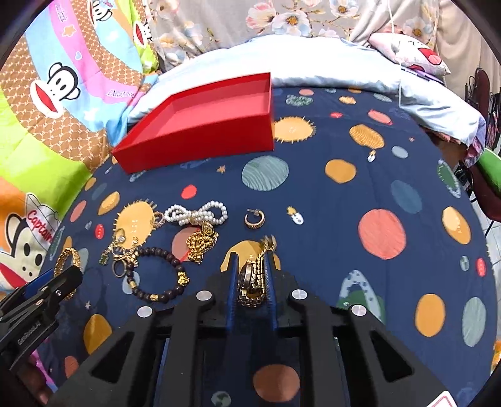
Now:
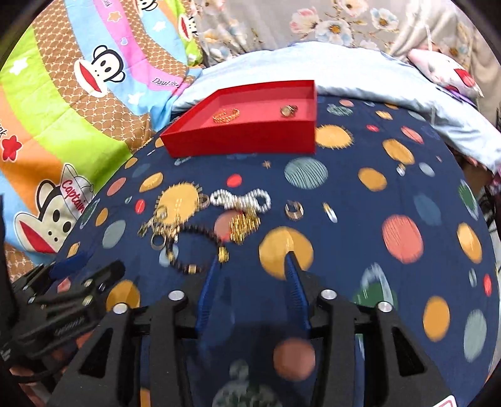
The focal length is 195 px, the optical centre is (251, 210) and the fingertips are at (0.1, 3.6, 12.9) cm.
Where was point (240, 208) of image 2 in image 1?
[195, 224]
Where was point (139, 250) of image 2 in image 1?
[103, 280]
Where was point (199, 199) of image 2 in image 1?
[155, 218]
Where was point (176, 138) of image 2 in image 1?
[129, 152]
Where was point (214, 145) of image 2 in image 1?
[165, 155]
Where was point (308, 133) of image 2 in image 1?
[264, 129]
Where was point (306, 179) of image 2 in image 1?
[265, 180]
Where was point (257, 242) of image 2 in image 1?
[217, 260]
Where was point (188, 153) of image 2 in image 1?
[142, 167]
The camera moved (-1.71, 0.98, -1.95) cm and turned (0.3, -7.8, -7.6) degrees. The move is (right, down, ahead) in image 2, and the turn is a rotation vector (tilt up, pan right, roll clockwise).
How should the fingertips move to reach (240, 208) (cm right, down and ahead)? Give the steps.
Same point in image 1: (195, 224)
Lens distortion: small
Without the rotation = (195, 224) rotated by (-0.3, 7.8, 7.6) degrees = (221, 219)
Parallax in x = 221 - 240 = -19 px
Pixels from centre = 221 - 251 = -30 px
Depth = (focal length · move right - pixels from centre · move ahead) / parallax = (195 · (-1.71) - (-30) · (-1.95)) / (-19) = (-333.45 - 58.5) / (-19) = -391.95 / (-19) = 20.6 cm
Right of the camera = (x - centre x) · depth / focal length = (240 - 251) · 20.6 / 195 = -1.2 cm
Down from the camera = (y - centre y) · depth / focal length = (208 - 210) · 20.6 / 195 = -0.2 cm
From the fingertips = (right, down, depth) - fingertips = (-1.2, -0.2, 20.6) - (0.1, 3.6, 12.9) = (-1.3, -3.8, 7.7) cm
Is that point where the fingertips would close? no
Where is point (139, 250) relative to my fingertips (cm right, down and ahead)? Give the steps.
Same point in image 1: (103, 280)
Lens distortion: too large to triangulate
Depth by eye ≈ 19.7 cm
Right of the camera ≈ -13.2 cm
Down from the camera ≈ 4.7 cm
From the fingertips = (right, down, depth) - fingertips = (-13.2, 4.7, 19.7) - (0.1, 3.6, 12.9) = (-13.3, 1.1, 6.8) cm
Is that point where the fingertips would close? no
